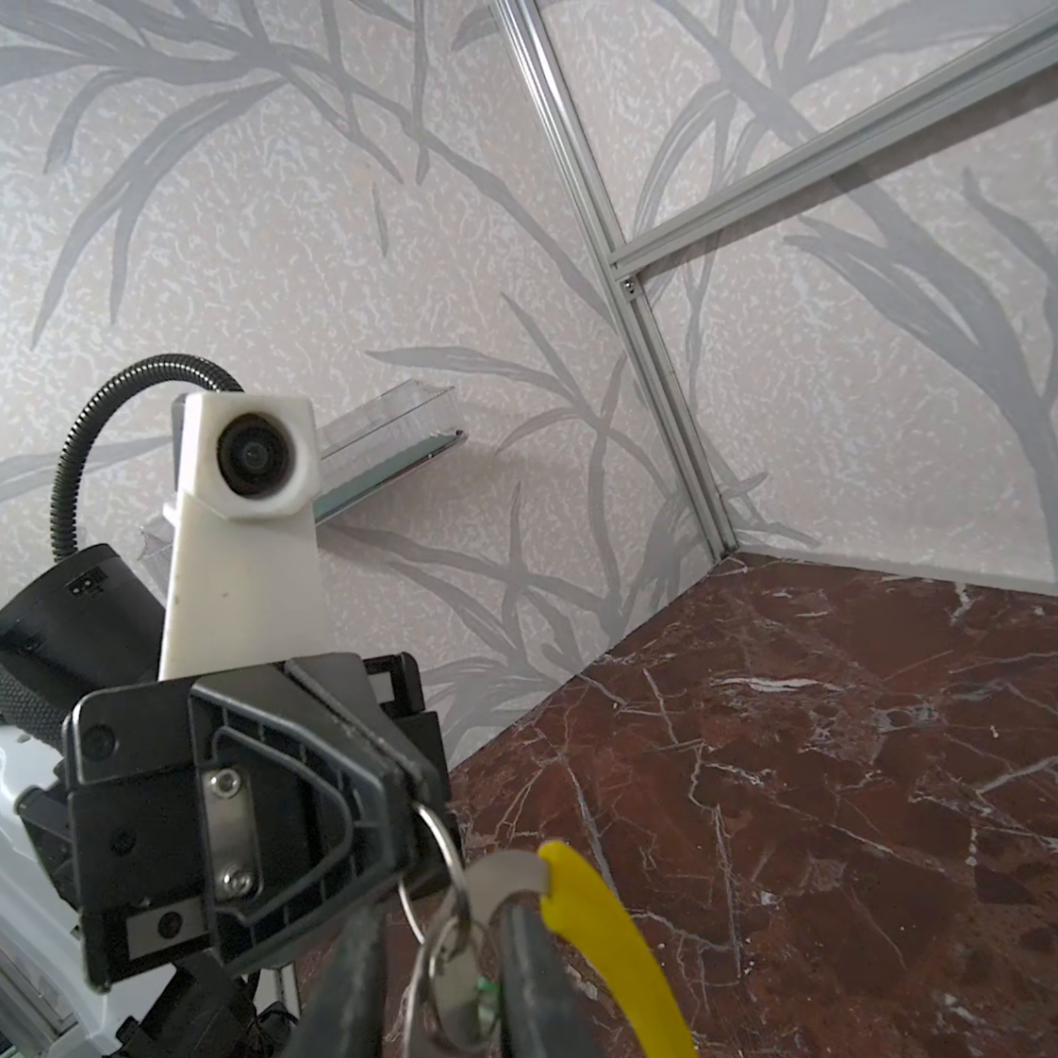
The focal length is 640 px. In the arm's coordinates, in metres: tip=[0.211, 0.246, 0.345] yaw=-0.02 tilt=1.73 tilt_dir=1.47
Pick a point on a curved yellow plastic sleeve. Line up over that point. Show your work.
Curved yellow plastic sleeve: pixel (599, 917)
Going straight down, the gripper lands at: (440, 959)
Offset right in the picture ≈ 0.021 m
Offset up in the picture ≈ 0.022 m
Picture right, in the arm's axes = (cos(yaw), sin(yaw)) = (cos(-0.02), sin(-0.02)) = (1.000, -0.020)
Picture up, in the arm's axes = (-sin(yaw), cos(yaw)) = (0.020, 1.000)
Move = offset right · picture right + offset up · picture up = 0.021 · (1.000, -0.020) + 0.022 · (0.020, 1.000) = (0.021, 0.022) m
New position = tip + move = (0.211, 0.246) + (0.021, 0.022) = (0.232, 0.268) m
Length of the move = √(0.021² + 0.022²) = 0.030 m
Lined up to begin with (within 0.02 m)? 0.030 ≥ 0.02, so no
